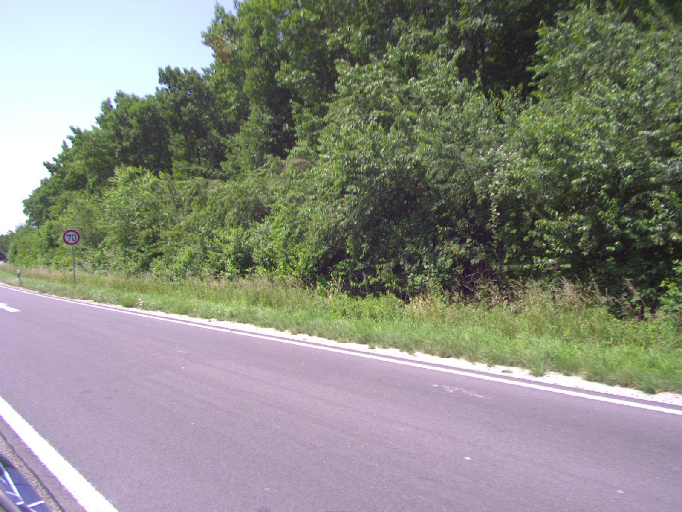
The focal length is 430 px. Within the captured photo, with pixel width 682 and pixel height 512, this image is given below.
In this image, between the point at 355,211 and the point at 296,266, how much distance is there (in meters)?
2.94

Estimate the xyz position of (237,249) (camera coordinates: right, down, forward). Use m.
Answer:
(-4.32, -0.25, 17.61)

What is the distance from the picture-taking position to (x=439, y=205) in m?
11.5

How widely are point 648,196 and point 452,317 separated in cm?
473

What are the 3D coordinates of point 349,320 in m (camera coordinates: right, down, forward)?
(0.20, 1.41, 9.60)

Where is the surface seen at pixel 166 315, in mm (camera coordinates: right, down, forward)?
(-4795, 1587, 11623)

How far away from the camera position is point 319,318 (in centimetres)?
943

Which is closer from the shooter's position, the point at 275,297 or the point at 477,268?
the point at 275,297

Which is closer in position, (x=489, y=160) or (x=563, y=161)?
(x=563, y=161)

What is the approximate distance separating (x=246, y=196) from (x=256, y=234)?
238 cm

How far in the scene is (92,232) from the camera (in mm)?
34152

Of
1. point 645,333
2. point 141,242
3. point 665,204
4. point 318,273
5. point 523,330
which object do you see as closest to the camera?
point 645,333

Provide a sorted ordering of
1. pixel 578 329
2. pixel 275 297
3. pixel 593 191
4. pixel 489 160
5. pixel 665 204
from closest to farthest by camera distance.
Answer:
pixel 578 329 < pixel 665 204 < pixel 593 191 < pixel 489 160 < pixel 275 297

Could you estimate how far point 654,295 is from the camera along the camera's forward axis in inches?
341

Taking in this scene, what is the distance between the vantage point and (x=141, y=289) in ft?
55.8

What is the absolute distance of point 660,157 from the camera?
31.5ft

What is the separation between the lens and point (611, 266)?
8.93m

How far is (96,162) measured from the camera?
52238 mm

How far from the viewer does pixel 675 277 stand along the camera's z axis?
846 cm

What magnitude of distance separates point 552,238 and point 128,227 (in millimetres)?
24917

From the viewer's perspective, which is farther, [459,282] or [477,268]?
[477,268]

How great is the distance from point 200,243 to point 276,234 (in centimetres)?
787

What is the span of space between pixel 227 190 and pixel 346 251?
782cm
